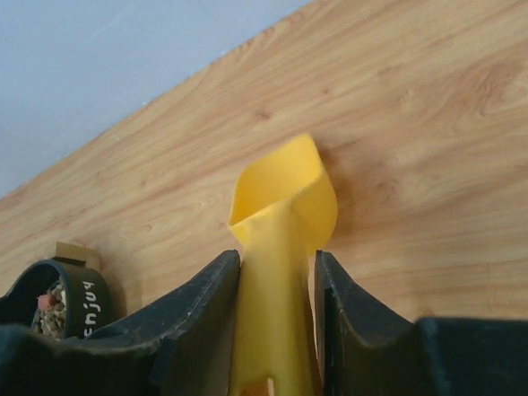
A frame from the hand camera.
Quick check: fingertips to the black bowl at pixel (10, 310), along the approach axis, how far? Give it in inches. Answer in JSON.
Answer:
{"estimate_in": 3.0}
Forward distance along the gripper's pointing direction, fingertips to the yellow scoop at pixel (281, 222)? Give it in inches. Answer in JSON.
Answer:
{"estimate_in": 0.4}
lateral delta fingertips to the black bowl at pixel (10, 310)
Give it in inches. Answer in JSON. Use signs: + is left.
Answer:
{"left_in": 10.1}
